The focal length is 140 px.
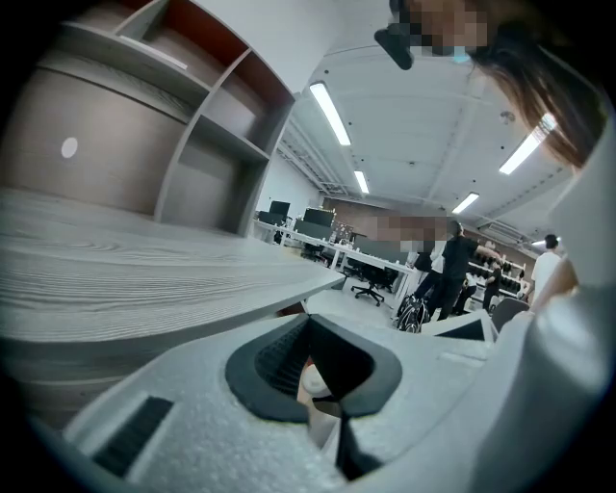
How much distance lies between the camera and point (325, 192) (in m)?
5.06

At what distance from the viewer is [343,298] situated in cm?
232.6

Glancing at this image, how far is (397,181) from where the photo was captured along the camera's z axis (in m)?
3.44

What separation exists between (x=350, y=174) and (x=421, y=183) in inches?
77.78

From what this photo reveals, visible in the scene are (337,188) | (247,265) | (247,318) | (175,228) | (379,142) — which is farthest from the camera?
(337,188)

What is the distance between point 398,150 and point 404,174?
0.91 meters

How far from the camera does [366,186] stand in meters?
3.81

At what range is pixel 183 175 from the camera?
32.9 centimetres

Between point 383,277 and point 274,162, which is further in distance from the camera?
point 274,162

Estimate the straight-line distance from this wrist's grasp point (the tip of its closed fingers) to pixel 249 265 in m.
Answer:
0.14

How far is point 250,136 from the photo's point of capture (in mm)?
461

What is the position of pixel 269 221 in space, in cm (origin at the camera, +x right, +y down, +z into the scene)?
(-95.6, -51.2, 337.5)

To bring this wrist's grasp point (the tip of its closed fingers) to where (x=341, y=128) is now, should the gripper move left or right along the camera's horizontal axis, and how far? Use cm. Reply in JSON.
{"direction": "right", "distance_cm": 47.3}

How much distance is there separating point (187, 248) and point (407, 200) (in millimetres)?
5317

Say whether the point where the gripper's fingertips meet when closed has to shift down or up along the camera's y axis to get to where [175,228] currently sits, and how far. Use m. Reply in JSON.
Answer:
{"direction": "up", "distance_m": 0.086}

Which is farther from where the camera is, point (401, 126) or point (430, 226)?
point (430, 226)

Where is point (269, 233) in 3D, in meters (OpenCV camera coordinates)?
(-1.171, -0.290, 4.150)

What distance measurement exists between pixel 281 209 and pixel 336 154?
193.2 cm

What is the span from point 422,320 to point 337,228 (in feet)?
6.36

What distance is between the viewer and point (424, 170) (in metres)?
2.54

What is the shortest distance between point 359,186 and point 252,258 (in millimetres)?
4829

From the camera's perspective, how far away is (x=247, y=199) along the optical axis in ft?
1.51

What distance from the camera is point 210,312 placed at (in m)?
0.08

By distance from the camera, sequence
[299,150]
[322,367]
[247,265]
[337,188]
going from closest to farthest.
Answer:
[322,367]
[247,265]
[299,150]
[337,188]

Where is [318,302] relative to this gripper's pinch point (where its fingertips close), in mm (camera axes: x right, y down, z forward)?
(114, 763, 1801)

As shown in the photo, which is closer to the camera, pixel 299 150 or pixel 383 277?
pixel 383 277

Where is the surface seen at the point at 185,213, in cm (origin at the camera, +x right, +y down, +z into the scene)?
(-38.8, -9.4, 37.0)
